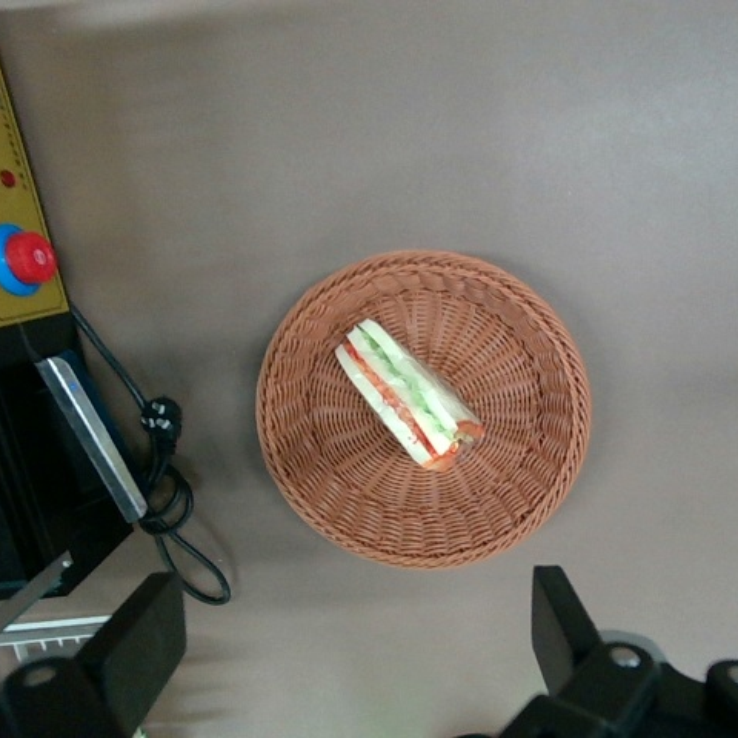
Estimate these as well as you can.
Q1. In terms of distance to the camera, which is greater: the basket at (526, 463) or the sandwich at (408, 394)?
a) the sandwich
b) the basket
A1. b

Q2. Can I get the width of the sandwich at (408, 394)?
a) 4 in
b) 2 in
c) 12 in
d) 7 in
A2. b

Q3. I'm wondering whether the basket at (526, 463) is less wide than 7.5 in.
a) No
b) Yes
A3. a

